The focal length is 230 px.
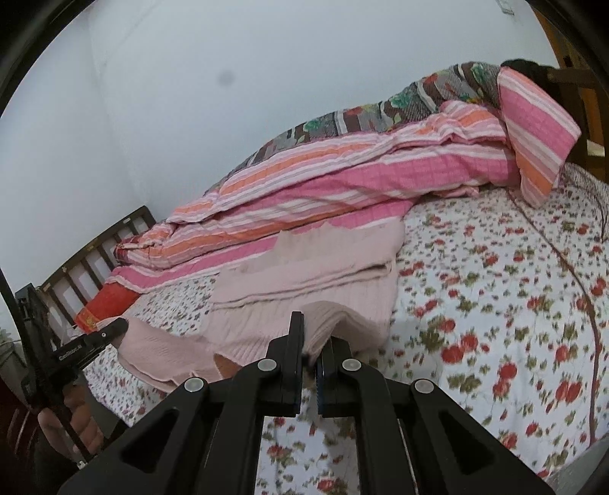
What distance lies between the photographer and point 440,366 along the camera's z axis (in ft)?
0.594

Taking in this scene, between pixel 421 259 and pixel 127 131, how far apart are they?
164.3 cm

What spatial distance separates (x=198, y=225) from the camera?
0.707m

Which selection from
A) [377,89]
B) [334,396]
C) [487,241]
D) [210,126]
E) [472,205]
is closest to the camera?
[334,396]

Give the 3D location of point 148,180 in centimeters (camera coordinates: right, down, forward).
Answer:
(-95.3, -46.7, 109.7)

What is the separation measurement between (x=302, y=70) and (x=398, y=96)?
349 millimetres

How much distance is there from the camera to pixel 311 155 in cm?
55.8

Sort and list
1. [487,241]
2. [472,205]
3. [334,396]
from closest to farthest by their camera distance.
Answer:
[334,396], [487,241], [472,205]

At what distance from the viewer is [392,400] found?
0.060 m

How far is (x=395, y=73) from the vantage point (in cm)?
52.3

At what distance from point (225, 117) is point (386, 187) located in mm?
756

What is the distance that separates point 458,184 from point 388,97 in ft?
1.209

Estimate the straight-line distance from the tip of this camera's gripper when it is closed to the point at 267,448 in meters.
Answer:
0.179

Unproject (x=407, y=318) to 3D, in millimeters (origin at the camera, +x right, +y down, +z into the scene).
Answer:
(112, 67, 246)

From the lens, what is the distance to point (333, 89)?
2.030 ft

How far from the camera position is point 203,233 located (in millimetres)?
703

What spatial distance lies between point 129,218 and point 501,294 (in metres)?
1.580

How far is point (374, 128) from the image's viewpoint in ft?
1.852

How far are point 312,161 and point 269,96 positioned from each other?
1.394 ft

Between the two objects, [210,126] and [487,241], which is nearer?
[487,241]

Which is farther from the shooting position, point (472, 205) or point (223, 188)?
point (223, 188)

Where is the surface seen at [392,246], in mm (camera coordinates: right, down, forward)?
(135, -21, 365)

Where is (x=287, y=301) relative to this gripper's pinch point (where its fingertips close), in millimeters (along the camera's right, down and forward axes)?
(-38, 33, 253)

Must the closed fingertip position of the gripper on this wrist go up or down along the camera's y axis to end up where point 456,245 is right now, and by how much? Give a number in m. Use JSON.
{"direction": "up", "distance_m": 0.059}

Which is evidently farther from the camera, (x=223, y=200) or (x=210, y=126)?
(x=210, y=126)

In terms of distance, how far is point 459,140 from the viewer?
0.398 metres

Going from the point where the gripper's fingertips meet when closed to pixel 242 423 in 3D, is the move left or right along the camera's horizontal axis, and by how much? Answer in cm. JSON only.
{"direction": "left", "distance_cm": 1.9}
